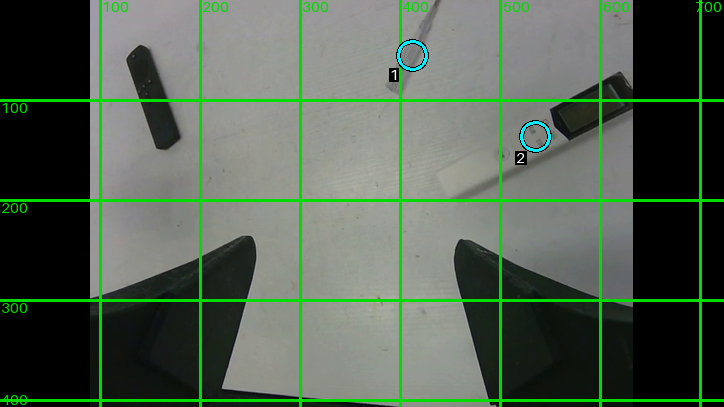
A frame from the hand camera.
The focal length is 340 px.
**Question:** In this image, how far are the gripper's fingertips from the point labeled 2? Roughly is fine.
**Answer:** 191 mm.

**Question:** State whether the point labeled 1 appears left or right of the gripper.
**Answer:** Right.

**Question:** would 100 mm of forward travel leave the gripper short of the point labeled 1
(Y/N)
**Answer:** Y.

